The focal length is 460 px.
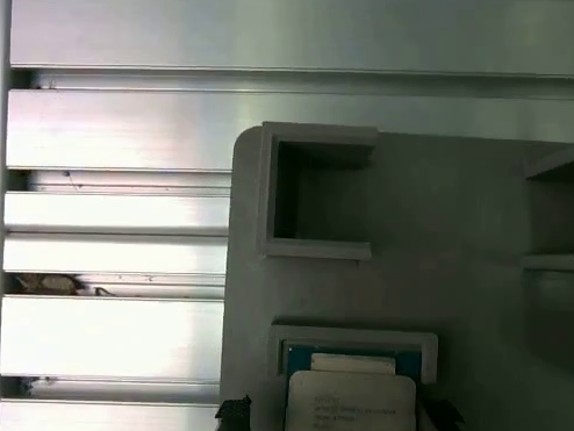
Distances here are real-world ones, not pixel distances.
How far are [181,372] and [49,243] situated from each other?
0.071m

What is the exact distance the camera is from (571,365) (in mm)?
160

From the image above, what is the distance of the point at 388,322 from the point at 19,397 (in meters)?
0.144

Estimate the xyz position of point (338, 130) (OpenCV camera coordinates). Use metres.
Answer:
(0.015, -0.024, 0.132)

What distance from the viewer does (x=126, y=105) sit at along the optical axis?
182 mm

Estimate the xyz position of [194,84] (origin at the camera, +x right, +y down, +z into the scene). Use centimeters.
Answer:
(-3.6, -5.1, 18.3)

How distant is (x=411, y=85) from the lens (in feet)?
0.585

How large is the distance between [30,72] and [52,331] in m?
0.102

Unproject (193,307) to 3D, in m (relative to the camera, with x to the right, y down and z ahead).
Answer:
(-0.035, 0.035, 0.174)

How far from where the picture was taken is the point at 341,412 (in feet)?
0.489

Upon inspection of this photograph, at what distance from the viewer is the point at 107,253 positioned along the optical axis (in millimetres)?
179

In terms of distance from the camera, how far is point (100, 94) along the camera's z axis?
0.599 feet

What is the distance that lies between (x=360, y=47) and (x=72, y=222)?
13.0cm

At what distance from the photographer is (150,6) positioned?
7.24 inches

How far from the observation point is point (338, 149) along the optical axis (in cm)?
14.0

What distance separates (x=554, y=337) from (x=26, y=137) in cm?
21.4

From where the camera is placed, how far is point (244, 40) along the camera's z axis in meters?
0.181

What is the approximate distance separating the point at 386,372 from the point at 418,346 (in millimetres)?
14

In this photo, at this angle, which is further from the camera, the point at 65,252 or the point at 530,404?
the point at 65,252
